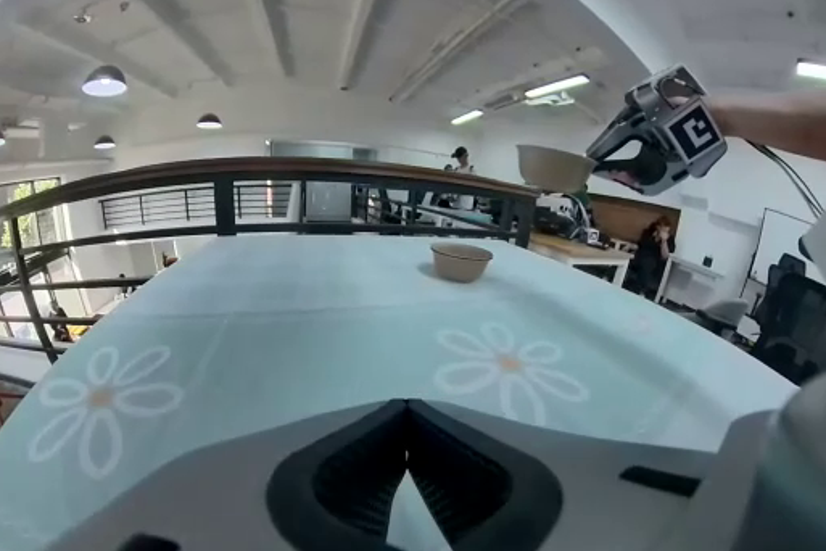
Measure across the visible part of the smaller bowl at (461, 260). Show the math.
Physical size ≈ 9.7 cm
Edges: (431, 255), (484, 268)
Size in pixels = √((484 − 431)² + (268 − 255)²) = 55 px
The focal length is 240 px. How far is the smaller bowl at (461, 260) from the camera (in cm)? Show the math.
Distance = focal length × physical size ÷ size in pixels = 240 × 9.7 ÷ 55 = 42.3 cm
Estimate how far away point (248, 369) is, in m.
0.183
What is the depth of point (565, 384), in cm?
20.0
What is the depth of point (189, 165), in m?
0.603
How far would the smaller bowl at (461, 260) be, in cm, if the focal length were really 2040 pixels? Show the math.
Distance = focal length × physical size ÷ size in pixels = 2040 × 9.7 ÷ 55 = 359.8 cm
